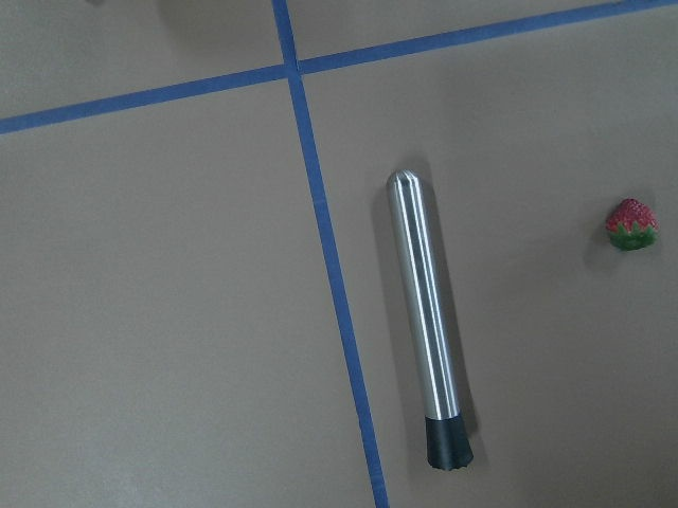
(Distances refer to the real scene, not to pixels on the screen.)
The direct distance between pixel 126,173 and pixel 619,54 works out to 35.8 cm.
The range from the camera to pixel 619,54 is 35.0 cm.
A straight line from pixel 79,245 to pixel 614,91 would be 39.4 cm long.
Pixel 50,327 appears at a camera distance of 34.5 cm.
